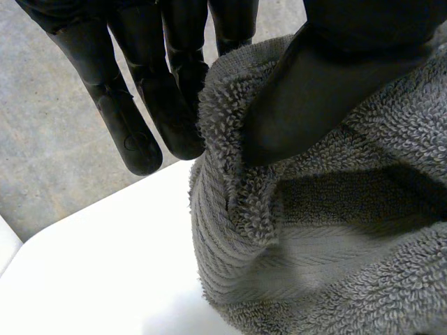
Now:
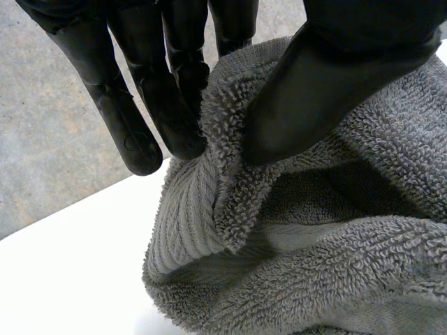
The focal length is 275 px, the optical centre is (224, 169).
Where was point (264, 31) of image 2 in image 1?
[293, 22]
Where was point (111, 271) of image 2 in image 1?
[149, 265]
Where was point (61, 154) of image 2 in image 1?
[93, 149]
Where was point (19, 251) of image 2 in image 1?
[57, 244]
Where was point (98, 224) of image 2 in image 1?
[132, 218]
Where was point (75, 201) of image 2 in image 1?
[106, 195]
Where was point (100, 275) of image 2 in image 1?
[138, 269]
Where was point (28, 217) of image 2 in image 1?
[62, 210]
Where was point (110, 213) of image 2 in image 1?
[143, 207]
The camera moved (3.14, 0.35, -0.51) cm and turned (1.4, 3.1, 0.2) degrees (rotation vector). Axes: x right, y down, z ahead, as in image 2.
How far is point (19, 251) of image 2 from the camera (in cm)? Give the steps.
In image 1: (57, 244)
Lens distortion: small
Corrected for the turn = (57, 244) rotated by (-1.4, -3.1, -0.2) degrees = (35, 255)
Parallax in x = 35 - 19 = 16 px
Pixels from centre = 35 - 224 = -189 px
Depth = (focal length · move right - pixels from centre · move ahead) / parallax = (275 · 3.14 - (-189) · (-0.51)) / 16 = (863.5 - 96.39) / 16 = 767.11 / 16 = 47.9 cm
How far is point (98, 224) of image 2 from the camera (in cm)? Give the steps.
In image 1: (132, 218)
Lens distortion: small
Corrected for the turn = (132, 218) rotated by (-1.4, -3.1, -0.2) degrees = (115, 226)
Parallax in x = 115 - 98 = 17 px
Pixels from centre = 115 - 224 = -109 px
Depth = (focal length · move right - pixels from centre · move ahead) / parallax = (275 · 3.14 - (-109) · (-0.51)) / 17 = (863.5 - 55.59) / 17 = 807.91 / 17 = 47.5 cm
